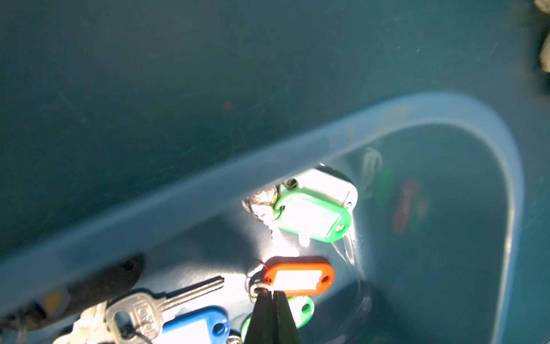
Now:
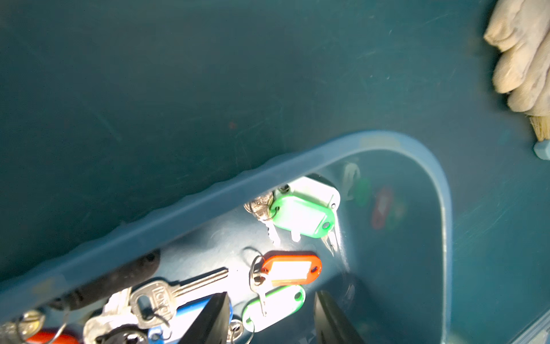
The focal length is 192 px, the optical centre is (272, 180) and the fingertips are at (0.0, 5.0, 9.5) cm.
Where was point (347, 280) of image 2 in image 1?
[362, 290]
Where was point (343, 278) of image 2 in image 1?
[358, 288]
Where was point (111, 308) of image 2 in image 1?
[83, 326]
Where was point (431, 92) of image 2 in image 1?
[468, 69]
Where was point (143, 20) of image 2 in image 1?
out of view
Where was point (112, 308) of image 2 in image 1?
[84, 326]
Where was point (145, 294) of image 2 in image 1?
[124, 309]
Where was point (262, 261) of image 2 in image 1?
[264, 270]
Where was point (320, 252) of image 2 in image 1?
[332, 258]
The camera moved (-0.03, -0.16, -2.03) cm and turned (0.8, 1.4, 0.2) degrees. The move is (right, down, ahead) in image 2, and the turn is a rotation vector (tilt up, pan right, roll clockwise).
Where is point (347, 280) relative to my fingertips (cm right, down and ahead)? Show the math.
In image 1: (362, 290)
Lens distortion: small
Corrected for the turn = (362, 290) rotated by (-0.8, -1.4, -0.2) degrees = (357, 292)
Parallax in y = 292 − 280 = 12 px
Pixels from centre = 292 − 180 = 112 px
Depth = (focal length × move down − pixels from centre × move ahead) ÷ parallax = (192 × (-0.16) − 112 × (-2.03)) ÷ 12 = (-30.72 − (-227.36)) ÷ 12 = 196.64 ÷ 12 = 16.4 cm
Right of the camera ≈ 6.4 cm
Down from the camera ≈ 7.9 cm
Offset = (right, down, depth) − fingertips = (6.4, 7.9, 16.4) − (0.0, 5.0, 9.5) = (6.4, 2.9, 6.9) cm
Is that point where the fingertips would close? no
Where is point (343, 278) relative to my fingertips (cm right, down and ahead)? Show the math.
In image 1: (358, 288)
Lens distortion: small
Corrected for the turn = (358, 288) rotated by (-0.8, -1.4, -0.2) degrees = (353, 290)
Parallax in y = 290 − 278 = 12 px
Pixels from centre = 290 − 180 = 110 px
Depth = (focal length × move down − pixels from centre × move ahead) ÷ parallax = (192 × (-0.16) − 110 × (-2.03)) ÷ 12 = (-30.72 − (-223.3)) ÷ 12 = 192.58 ÷ 12 = 16.0 cm
Right of the camera ≈ 5.9 cm
Down from the camera ≈ 7.6 cm
Offset = (right, down, depth) − fingertips = (5.9, 7.6, 16.0) − (0.0, 5.0, 9.5) = (5.9, 2.6, 6.5) cm
Is that point where the fingertips would close? no
